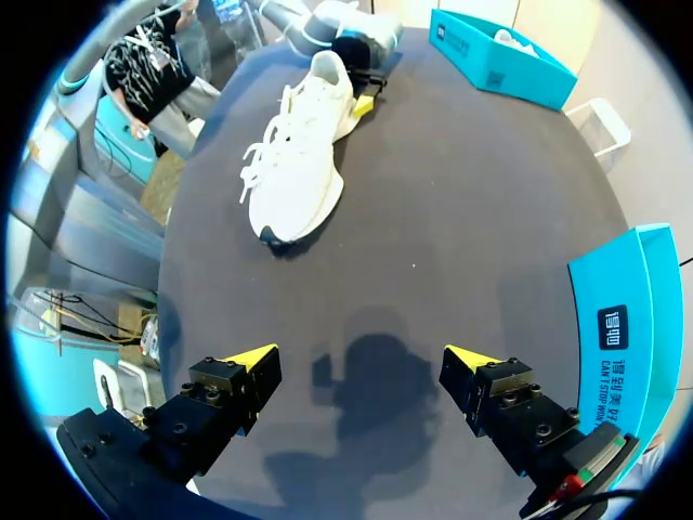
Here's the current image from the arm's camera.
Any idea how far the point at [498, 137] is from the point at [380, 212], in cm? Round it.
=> 27 centimetres
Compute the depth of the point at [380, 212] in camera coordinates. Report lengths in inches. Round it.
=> 11 inches
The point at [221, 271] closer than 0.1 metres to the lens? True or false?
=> false
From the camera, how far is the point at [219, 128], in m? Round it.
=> 0.36 metres
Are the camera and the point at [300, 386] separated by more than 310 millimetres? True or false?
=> false
